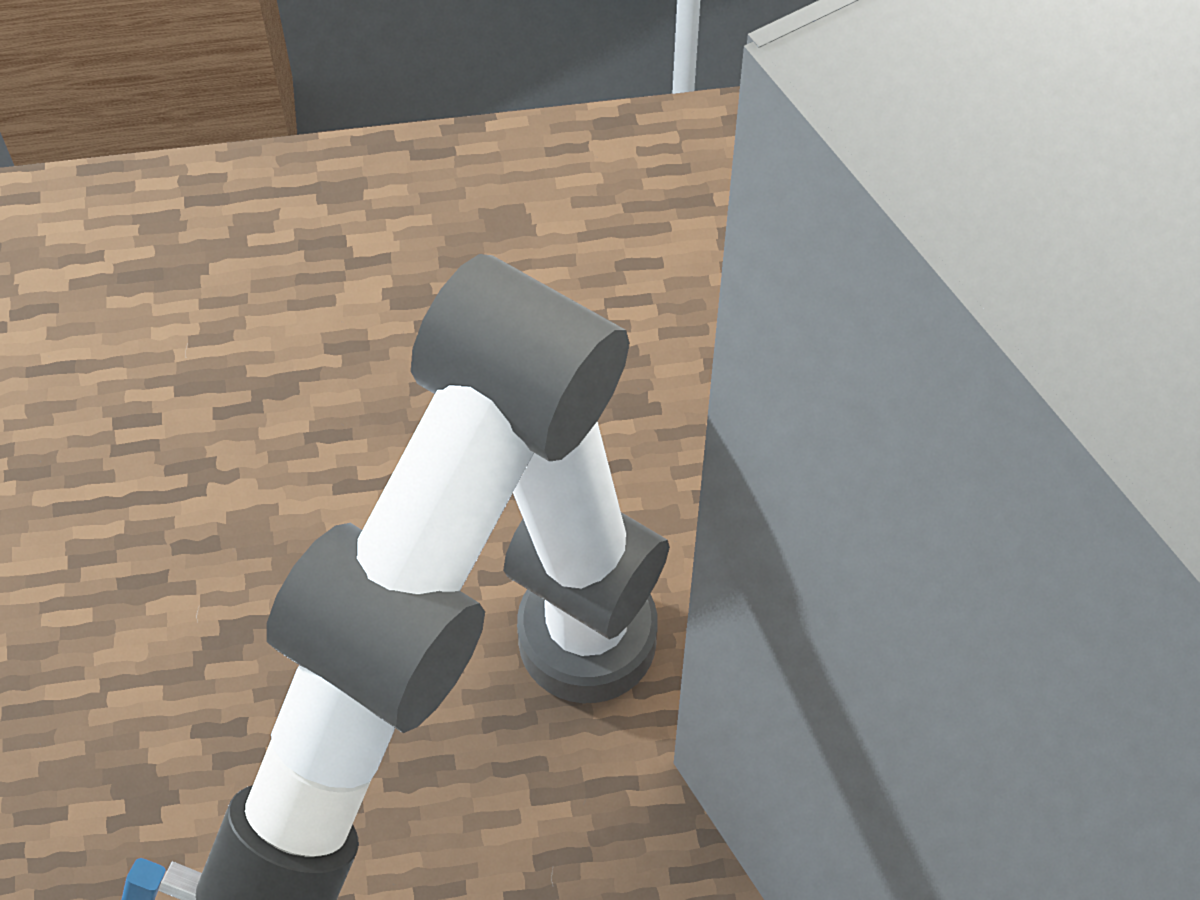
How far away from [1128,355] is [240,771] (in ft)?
2.431

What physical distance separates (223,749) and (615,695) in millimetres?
239

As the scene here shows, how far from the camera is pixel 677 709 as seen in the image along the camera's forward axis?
46.21 inches

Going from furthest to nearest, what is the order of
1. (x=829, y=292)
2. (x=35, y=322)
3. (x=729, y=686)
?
(x=35, y=322) → (x=729, y=686) → (x=829, y=292)

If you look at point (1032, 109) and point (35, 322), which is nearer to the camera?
point (1032, 109)

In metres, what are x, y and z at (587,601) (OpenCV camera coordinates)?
(-0.007, 0.084, 1.065)

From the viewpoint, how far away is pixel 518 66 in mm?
2624

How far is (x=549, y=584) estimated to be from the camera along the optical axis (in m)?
1.075

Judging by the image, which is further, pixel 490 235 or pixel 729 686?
pixel 490 235

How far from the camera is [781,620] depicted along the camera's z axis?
0.844m

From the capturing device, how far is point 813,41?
0.607 meters

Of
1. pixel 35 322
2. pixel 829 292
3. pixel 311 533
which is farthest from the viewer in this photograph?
pixel 35 322

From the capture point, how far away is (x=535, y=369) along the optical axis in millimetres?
799

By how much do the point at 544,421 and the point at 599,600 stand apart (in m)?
0.278

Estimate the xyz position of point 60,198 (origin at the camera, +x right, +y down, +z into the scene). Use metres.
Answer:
(-0.384, -0.179, 1.367)

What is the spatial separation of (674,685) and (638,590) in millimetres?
117

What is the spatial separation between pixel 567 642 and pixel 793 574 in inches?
14.28

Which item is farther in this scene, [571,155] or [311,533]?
[571,155]

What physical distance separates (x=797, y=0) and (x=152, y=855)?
186.2 cm

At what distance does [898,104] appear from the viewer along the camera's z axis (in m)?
0.594

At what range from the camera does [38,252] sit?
134.3cm

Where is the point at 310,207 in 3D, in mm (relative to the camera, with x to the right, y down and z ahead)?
(-205, -172, 1363)

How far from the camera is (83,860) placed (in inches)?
44.33
